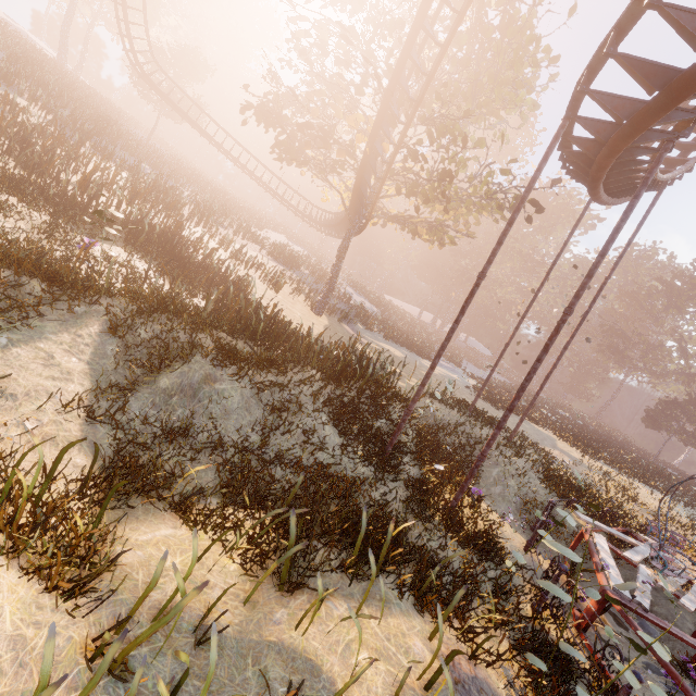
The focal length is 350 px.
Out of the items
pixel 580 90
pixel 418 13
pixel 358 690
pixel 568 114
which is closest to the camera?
pixel 358 690

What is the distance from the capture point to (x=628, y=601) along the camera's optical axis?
6.80m

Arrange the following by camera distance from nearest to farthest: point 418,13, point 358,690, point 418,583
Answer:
1. point 358,690
2. point 418,583
3. point 418,13

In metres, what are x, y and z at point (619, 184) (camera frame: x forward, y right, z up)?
(9.87, 7.69, 4.64)

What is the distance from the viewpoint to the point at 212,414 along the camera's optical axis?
24.0ft

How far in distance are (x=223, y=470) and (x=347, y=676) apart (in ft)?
12.4

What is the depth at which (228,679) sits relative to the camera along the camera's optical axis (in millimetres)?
3602

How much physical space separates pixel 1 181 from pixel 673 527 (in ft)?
98.8

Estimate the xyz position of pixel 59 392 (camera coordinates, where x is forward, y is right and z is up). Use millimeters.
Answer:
(5953, -4939, -753)

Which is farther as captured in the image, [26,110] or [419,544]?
[26,110]

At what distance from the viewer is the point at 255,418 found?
8148 mm

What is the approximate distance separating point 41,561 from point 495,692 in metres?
5.93

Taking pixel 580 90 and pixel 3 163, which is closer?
pixel 580 90

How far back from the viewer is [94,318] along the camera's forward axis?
754 cm

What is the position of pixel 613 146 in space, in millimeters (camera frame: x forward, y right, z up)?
(6746, 5154, 3911)

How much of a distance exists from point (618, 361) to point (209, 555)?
6268 cm

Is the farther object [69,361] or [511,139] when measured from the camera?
[511,139]

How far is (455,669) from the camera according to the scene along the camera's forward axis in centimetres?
475

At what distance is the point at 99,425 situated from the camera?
620 centimetres

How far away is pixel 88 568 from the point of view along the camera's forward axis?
3574mm

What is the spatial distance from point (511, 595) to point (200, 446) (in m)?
6.81

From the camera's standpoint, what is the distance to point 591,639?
23.6ft

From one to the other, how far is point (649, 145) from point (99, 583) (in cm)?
2235
